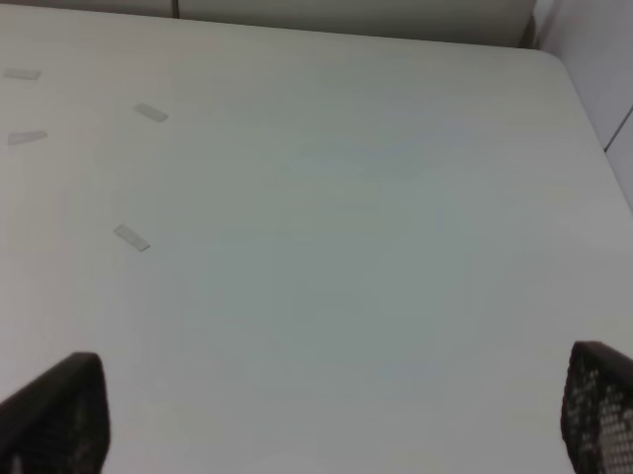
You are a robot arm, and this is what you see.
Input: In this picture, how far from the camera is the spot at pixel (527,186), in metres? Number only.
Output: 0.544
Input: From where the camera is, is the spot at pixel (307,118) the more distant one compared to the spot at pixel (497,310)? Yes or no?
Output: yes
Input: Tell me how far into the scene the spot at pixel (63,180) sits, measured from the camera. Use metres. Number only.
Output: 0.491
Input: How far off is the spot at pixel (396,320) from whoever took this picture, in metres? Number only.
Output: 0.429
